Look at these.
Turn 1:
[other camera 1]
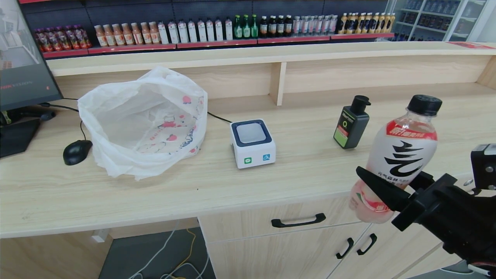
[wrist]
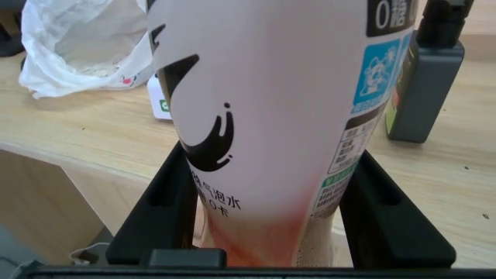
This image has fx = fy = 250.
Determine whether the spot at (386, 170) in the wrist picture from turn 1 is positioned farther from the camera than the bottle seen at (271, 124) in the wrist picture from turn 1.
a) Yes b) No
a)
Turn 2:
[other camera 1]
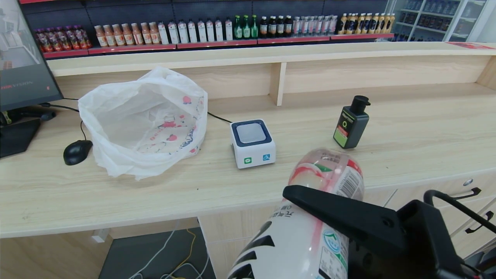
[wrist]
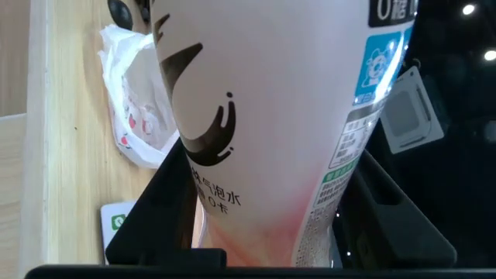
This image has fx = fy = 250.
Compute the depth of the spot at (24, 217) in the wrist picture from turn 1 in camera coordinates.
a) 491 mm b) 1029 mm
b)
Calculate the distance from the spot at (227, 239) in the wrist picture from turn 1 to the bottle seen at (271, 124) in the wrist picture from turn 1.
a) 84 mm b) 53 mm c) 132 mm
b)
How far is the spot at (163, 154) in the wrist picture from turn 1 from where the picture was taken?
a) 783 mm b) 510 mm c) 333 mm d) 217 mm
c)
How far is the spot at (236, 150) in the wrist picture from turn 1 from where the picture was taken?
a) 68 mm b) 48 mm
a)
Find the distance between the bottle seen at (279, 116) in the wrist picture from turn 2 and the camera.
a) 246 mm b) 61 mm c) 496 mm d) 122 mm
b)
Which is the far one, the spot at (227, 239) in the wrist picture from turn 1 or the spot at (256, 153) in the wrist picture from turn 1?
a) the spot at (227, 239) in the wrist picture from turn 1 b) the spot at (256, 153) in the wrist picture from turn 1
a)
